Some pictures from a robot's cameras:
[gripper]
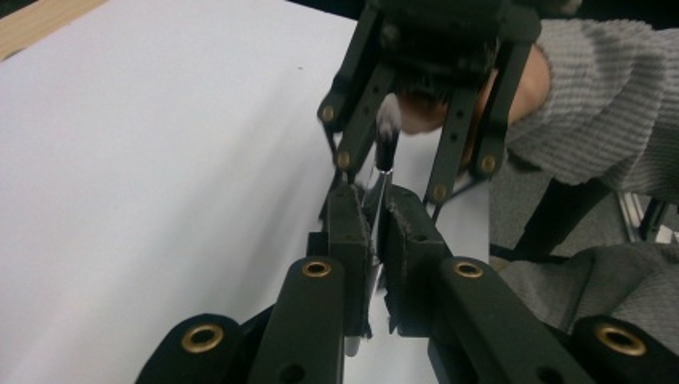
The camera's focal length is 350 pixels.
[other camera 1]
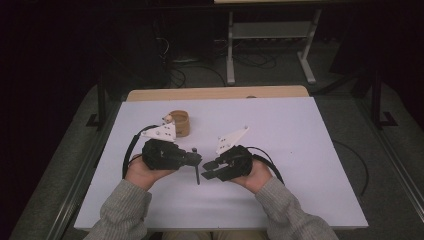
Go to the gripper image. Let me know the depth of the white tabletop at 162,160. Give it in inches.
Approximately 12.0 in.
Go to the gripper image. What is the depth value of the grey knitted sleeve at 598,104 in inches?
Approximately 9.9 in.
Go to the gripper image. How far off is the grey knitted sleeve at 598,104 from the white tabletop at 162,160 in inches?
Approximately 13.8 in.
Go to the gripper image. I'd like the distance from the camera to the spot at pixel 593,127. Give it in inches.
Approximately 10.6 in.
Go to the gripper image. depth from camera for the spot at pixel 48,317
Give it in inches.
Approximately 8.6 in.
